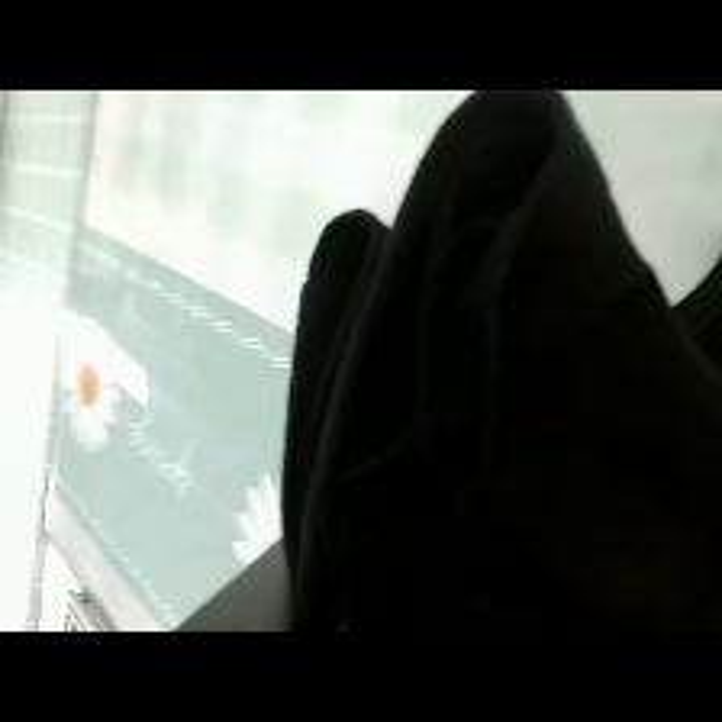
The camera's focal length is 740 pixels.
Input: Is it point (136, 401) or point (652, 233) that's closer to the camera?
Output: point (652, 233)
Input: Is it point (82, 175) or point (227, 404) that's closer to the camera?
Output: point (227, 404)
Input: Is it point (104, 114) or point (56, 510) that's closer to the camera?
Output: point (104, 114)
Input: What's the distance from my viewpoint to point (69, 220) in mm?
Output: 679
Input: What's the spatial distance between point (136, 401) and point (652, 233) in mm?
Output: 435
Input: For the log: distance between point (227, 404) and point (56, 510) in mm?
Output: 371
